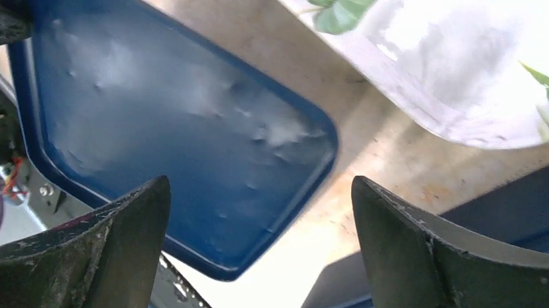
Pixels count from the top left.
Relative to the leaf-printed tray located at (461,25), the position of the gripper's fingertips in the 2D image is lower.
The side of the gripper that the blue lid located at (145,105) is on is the left.
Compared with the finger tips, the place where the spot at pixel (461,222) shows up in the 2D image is lower.
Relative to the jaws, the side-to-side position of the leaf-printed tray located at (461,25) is 9cm to the right.
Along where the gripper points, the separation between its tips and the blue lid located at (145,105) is 6cm.
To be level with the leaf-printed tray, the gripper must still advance 5cm.
